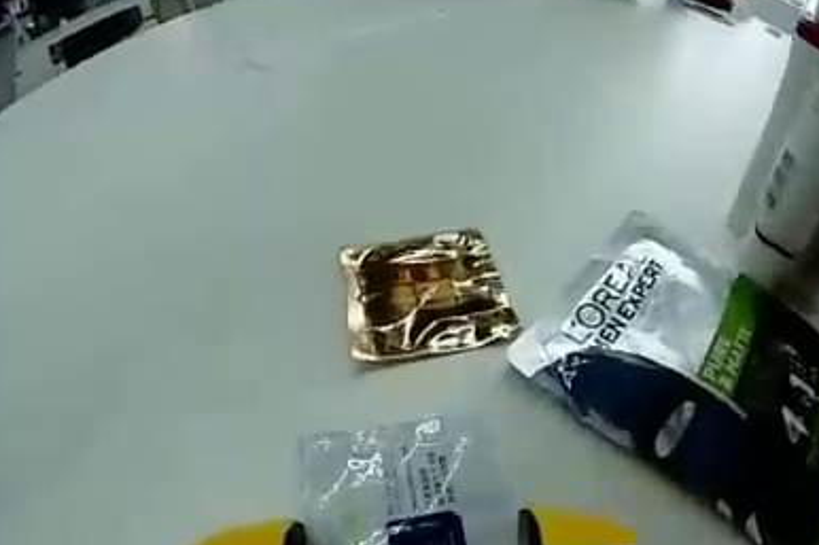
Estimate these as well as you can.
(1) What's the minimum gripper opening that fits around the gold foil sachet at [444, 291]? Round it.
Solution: around 0.06 m
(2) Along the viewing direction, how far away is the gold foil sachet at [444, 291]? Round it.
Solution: around 0.18 m
